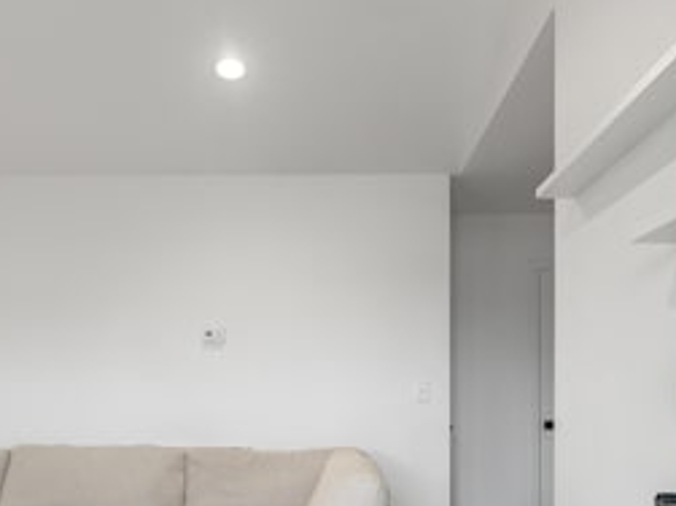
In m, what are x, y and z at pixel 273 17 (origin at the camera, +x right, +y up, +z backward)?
(-0.31, 1.06, -3.91)

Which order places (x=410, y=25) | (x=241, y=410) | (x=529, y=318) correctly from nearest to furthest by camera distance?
(x=410, y=25)
(x=241, y=410)
(x=529, y=318)

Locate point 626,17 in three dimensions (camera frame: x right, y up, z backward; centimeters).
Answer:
(74, 59, -222)

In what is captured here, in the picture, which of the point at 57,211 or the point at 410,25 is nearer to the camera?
the point at 410,25

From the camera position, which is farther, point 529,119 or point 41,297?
point 41,297

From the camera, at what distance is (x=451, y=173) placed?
492 centimetres

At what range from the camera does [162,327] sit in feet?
15.8

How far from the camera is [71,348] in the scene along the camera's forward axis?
15.7 ft

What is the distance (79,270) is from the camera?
4862 mm

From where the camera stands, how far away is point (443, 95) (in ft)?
14.0

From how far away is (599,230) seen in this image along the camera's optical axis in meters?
2.44

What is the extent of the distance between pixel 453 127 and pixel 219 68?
4.19ft

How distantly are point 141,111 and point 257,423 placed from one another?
1.88 m

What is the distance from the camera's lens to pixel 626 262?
2222mm

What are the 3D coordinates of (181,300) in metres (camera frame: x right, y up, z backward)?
(-0.95, -0.30, -4.84)

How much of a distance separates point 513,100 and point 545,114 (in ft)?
0.74

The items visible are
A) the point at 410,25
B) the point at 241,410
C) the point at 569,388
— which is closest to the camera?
the point at 569,388

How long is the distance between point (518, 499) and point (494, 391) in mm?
757

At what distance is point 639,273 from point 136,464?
3.12m

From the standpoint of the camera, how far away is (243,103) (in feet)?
14.4

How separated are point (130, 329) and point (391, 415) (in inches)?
65.4

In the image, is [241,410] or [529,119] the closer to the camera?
[529,119]

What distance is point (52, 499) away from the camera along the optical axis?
4202 mm
